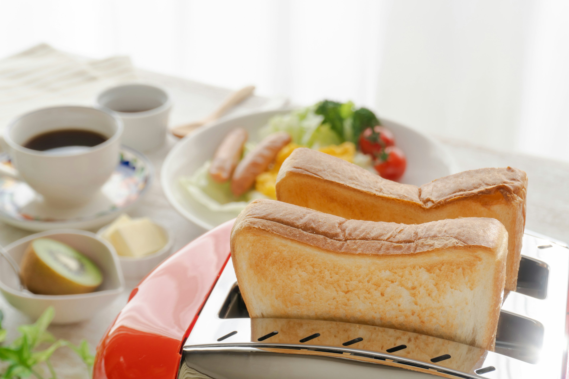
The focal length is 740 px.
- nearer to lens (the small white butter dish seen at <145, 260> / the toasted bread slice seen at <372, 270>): The toasted bread slice
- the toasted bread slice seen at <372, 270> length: 130 millimeters
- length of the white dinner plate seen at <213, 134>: 256 millimeters
